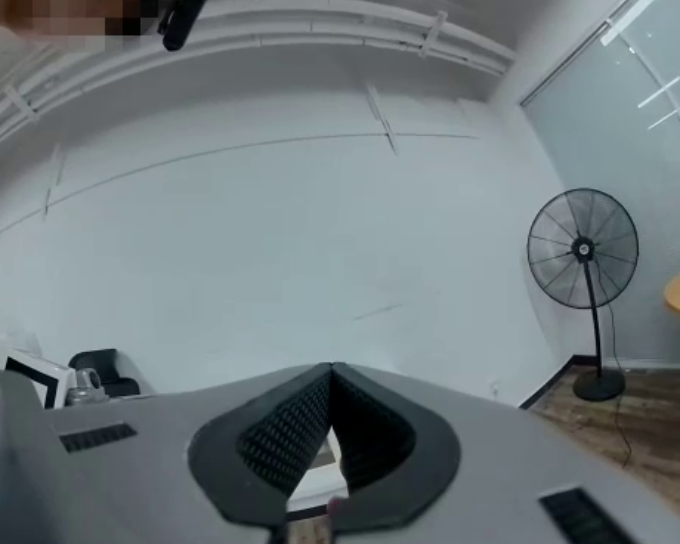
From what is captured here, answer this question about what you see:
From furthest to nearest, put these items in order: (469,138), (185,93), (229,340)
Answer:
(469,138) > (185,93) > (229,340)

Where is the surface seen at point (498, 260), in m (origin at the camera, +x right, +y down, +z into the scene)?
(1.114, -0.063, 1.378)

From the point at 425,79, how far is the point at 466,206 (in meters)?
1.38

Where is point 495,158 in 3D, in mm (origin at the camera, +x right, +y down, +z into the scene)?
(1364, -958, 1568)

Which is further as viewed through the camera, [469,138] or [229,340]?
[469,138]

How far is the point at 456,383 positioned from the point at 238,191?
1668 mm

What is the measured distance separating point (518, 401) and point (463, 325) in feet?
2.65

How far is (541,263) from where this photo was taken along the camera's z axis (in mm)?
1431

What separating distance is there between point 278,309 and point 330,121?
124.0cm

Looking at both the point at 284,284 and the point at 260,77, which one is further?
the point at 260,77

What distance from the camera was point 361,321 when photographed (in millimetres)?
1133

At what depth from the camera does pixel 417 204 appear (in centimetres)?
131.5

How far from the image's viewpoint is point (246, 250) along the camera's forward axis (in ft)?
3.54

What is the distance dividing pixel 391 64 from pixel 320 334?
2365mm

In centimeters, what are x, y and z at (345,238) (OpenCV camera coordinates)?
(2.9, -17.9, 118.7)

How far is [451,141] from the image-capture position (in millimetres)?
1489

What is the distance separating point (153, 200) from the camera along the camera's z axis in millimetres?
1009

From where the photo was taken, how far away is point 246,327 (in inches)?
40.15

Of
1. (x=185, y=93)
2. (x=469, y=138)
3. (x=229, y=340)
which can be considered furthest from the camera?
(x=469, y=138)

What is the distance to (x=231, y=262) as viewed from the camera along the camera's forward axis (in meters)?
1.05

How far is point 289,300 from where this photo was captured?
3.545ft

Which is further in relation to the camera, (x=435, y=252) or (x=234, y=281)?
(x=435, y=252)

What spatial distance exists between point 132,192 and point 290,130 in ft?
3.49
